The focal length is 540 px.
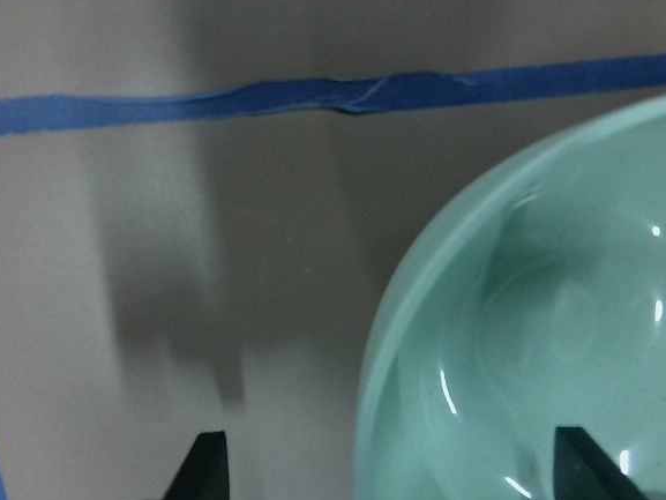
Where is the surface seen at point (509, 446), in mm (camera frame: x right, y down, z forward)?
(58, 64, 173)

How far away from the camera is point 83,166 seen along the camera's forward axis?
0.510 feet

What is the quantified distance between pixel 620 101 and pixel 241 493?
0.180m

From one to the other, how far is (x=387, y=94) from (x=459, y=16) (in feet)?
0.100

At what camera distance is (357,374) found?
0.178 m

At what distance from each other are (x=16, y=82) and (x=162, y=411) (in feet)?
0.350

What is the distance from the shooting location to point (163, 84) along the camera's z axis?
0.152 meters

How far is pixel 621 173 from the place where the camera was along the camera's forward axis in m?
0.159

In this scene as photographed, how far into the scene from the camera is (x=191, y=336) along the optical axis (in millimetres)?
170

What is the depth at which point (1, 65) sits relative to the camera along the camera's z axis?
0.147 m

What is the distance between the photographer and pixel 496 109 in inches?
6.45

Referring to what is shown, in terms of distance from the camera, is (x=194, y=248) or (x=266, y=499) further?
(x=266, y=499)

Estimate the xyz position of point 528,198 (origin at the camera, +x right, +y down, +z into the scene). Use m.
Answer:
(0.058, -0.015, 0.158)

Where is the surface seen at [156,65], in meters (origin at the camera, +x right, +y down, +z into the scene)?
(-0.049, -0.052, 0.151)

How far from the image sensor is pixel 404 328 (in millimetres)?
158

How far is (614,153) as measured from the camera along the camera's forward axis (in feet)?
0.513

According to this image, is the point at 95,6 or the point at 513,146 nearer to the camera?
the point at 95,6

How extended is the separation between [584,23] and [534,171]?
0.048 meters

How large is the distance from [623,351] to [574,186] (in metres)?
0.061

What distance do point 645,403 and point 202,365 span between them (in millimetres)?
146

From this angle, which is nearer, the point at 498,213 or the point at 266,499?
the point at 498,213
